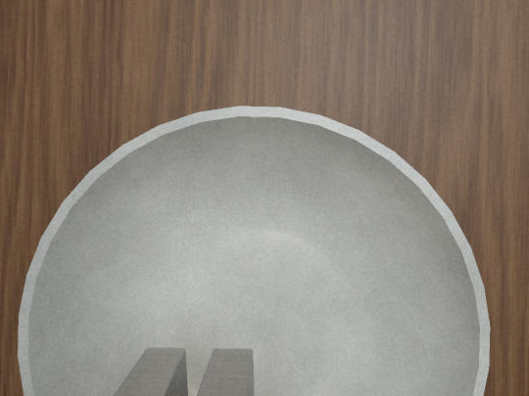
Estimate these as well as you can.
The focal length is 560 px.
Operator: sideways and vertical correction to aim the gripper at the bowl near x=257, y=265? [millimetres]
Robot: Needs 7 mm right and 7 mm up to point at the bowl near x=257, y=265.
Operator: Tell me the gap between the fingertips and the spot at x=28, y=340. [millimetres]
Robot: 63 mm in a straight line.
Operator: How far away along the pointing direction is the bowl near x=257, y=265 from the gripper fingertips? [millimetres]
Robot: 60 mm more.
